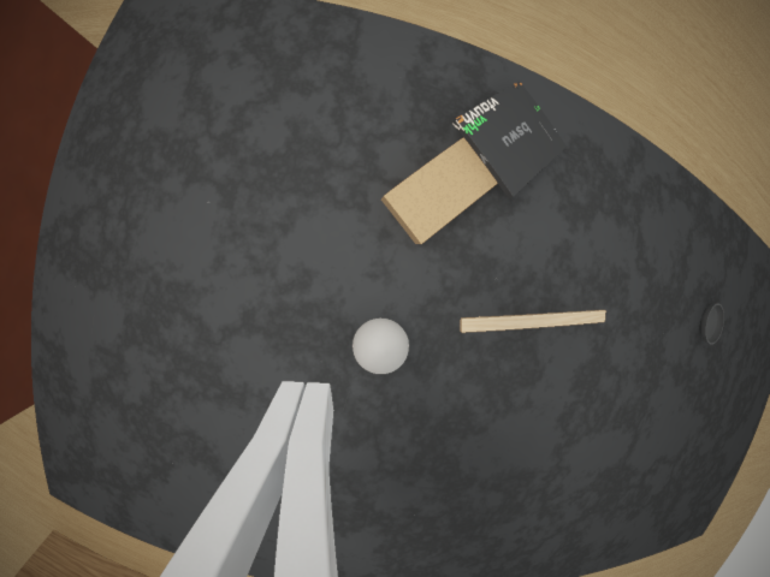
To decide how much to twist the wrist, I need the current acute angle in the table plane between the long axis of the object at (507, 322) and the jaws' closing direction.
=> 0°.
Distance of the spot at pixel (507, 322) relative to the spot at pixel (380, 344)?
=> 4.5 inches.
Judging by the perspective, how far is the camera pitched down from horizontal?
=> 80°.
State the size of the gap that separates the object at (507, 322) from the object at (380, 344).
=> 1.9 inches.
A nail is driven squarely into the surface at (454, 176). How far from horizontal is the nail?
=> 90°.
